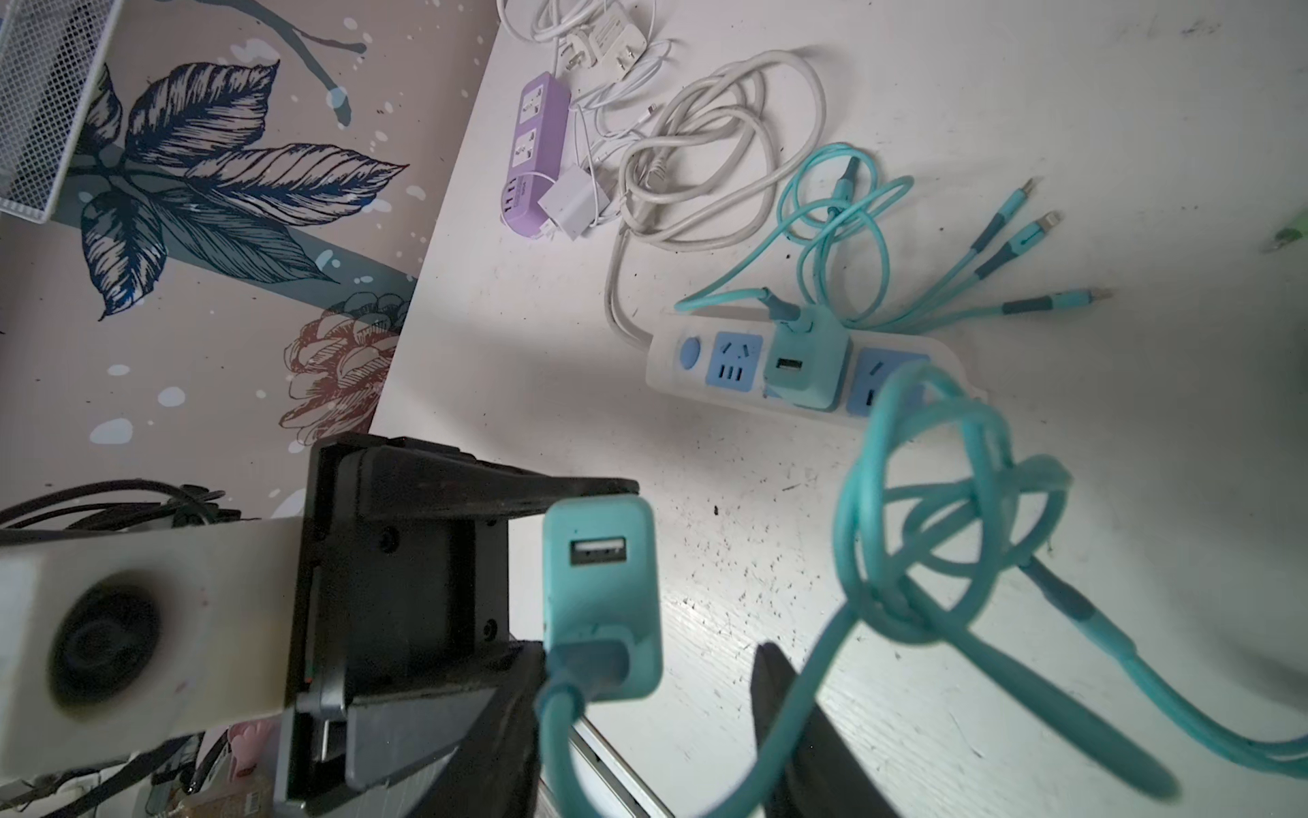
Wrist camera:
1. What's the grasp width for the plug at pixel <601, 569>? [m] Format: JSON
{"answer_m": 0.025}
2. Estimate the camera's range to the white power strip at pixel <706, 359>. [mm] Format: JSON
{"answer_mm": 303}
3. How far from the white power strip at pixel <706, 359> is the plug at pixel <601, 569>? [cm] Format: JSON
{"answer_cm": 21.6}
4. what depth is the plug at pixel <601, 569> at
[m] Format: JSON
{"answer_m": 0.100}
